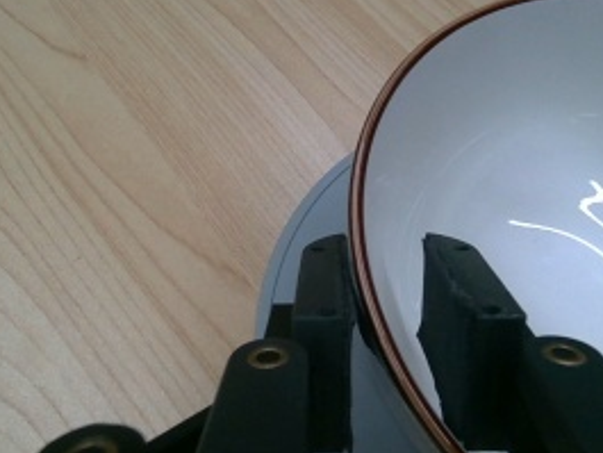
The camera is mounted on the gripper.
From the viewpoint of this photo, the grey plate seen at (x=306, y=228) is 15.4 centimeters away.
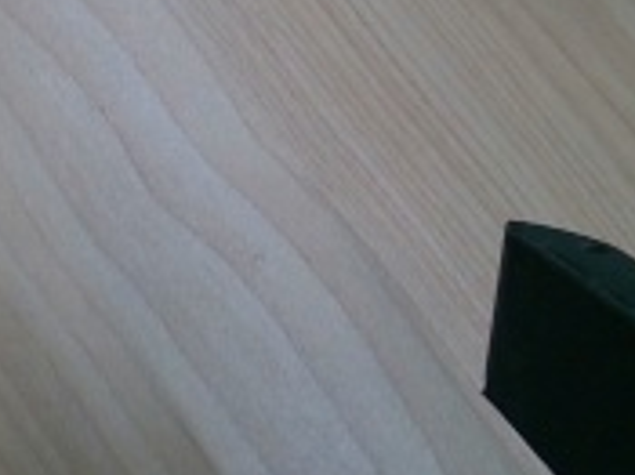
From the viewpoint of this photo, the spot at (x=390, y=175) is 17.9 centimeters away.
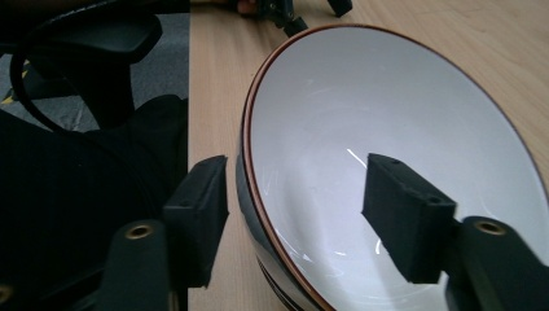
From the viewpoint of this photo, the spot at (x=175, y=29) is 138.3 centimeters away.
